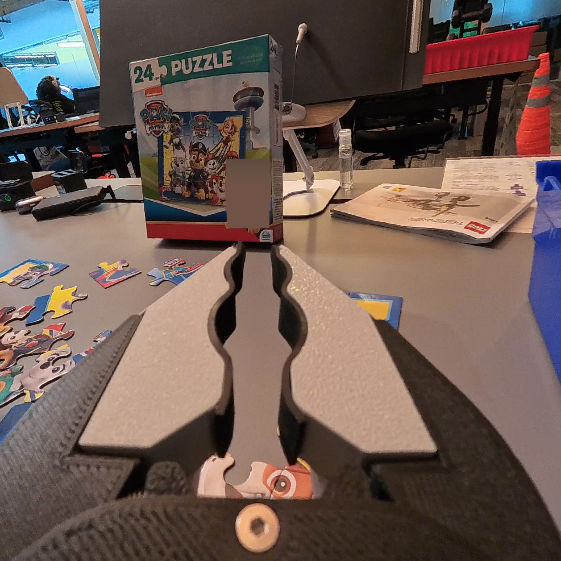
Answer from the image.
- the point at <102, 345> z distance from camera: 0.08 meters
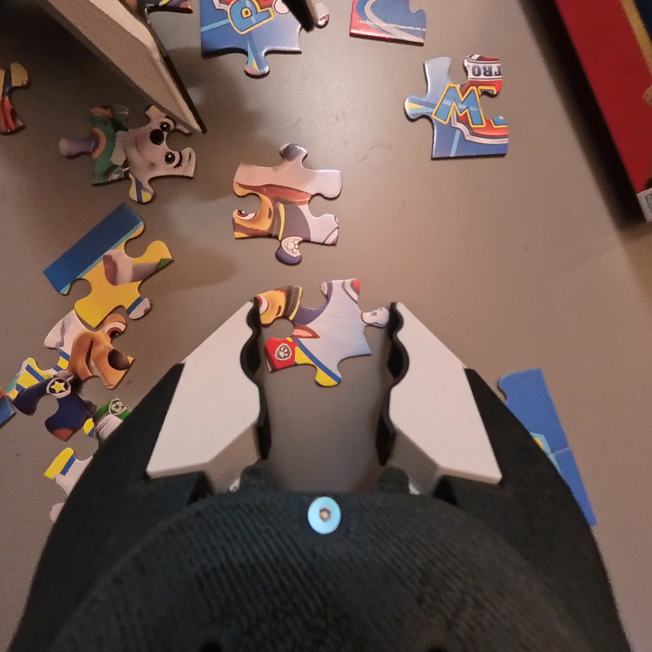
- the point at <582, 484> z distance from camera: 0.15 meters
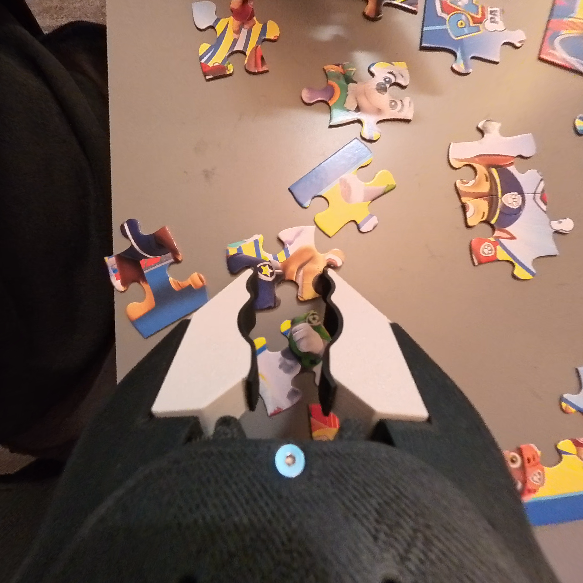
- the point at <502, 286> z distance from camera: 0.16 meters
